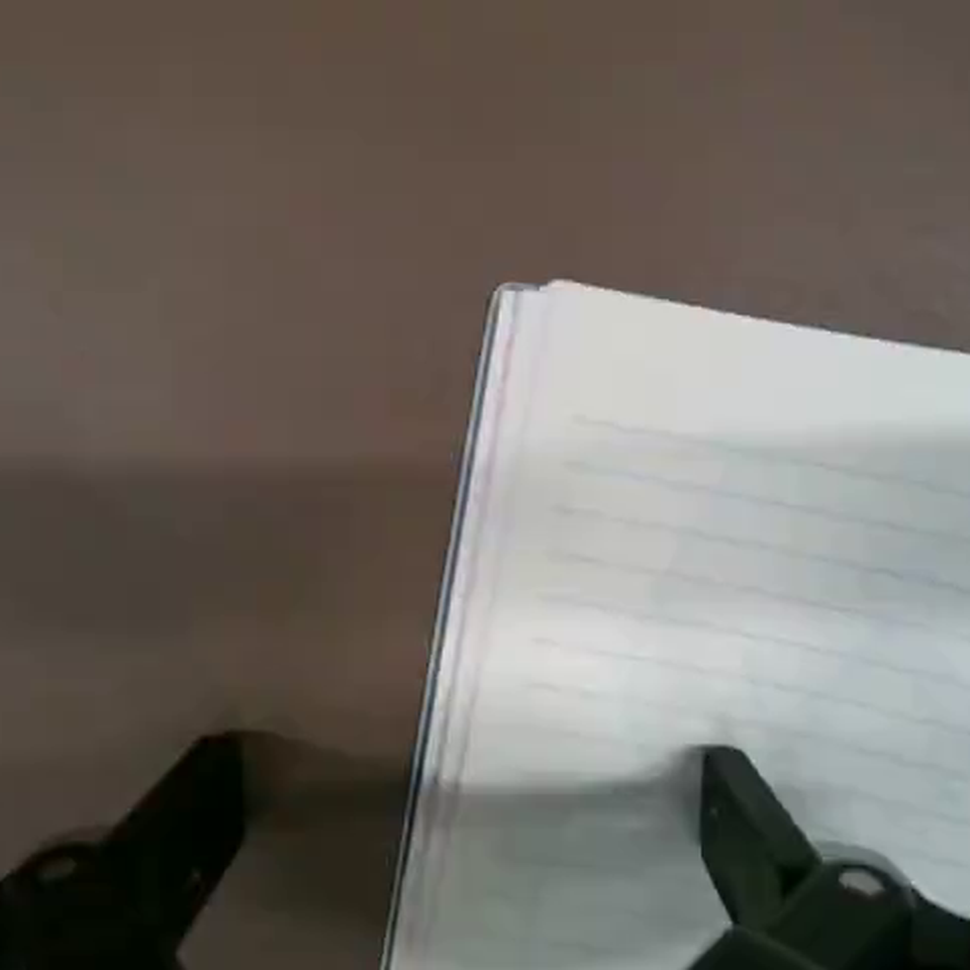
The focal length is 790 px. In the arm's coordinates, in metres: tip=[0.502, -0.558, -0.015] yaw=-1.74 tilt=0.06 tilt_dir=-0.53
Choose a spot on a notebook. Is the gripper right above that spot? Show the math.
Notebook: at (859, 560)
Spot straight below the gripper: (477, 750)
Offset right in the picture: about 0.067 m
Offset up in the picture: about 0.041 m
Picture right, in the arm's axes = (cos(yaw), sin(yaw)) = (cos(-1.74), sin(-1.74)) = (-0.168, -0.986)
Picture up, in the arm's axes = (-sin(yaw), cos(yaw)) = (0.986, -0.168)
Move = offset right * picture right + offset up * picture up = 0.067 * (-0.168, -0.986) + 0.041 * (0.986, -0.168) = (0.029, -0.073) m
New position = tip + move = (0.502, -0.558) + (0.029, -0.073) = (0.531, -0.631) m
Distance to move = sqrt(0.029^2 + (-0.073)^2) = 0.079 m
Lined up (within 0.02 m)? 0.079 >= 0.02, so no
